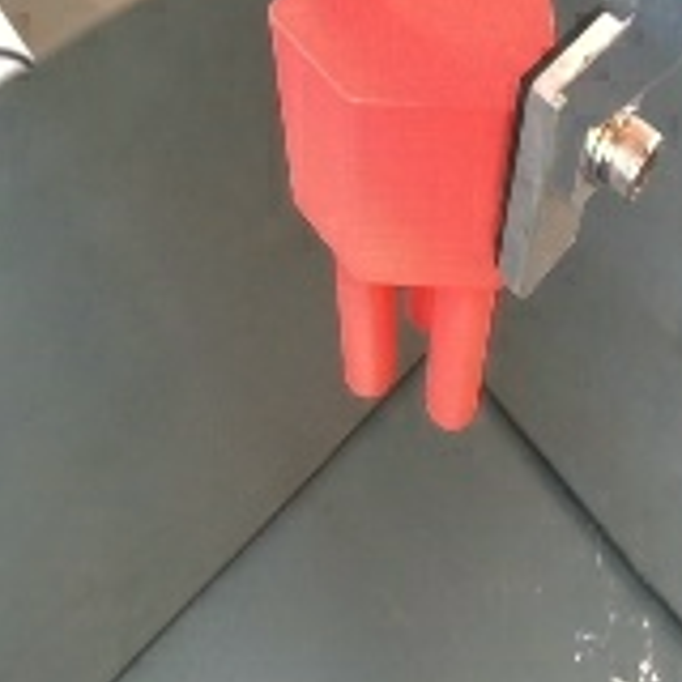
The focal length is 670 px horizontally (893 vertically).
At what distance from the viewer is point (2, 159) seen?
29.6 cm

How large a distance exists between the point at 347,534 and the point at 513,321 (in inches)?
5.28

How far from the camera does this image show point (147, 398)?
1.106ft

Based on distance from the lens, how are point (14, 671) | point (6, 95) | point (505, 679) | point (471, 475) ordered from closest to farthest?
point (6, 95) < point (14, 671) < point (505, 679) < point (471, 475)

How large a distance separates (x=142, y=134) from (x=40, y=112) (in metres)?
0.04

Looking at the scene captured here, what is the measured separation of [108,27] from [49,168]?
56 mm

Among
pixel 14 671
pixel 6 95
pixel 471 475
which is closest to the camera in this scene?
pixel 6 95

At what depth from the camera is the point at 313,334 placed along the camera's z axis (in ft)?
1.24

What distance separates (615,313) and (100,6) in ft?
2.04

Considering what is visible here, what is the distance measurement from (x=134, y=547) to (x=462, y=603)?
171 mm

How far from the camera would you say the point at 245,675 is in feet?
1.15

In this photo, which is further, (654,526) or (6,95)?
(654,526)

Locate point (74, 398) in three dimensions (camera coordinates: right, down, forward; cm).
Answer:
(-12.3, 2.0, 32.0)

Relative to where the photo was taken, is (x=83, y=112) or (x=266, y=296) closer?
(x=83, y=112)

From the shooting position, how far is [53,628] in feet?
1.08

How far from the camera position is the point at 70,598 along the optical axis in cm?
33.1

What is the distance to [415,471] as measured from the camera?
393mm

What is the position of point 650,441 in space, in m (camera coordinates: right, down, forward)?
(0.166, 0.041, 0.350)

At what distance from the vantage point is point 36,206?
0.30 m

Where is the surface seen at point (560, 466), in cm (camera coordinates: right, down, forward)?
(12.6, 5.4, 37.8)

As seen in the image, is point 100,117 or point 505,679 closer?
point 100,117

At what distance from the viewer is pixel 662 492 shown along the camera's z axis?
13.62 inches

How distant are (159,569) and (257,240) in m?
0.14
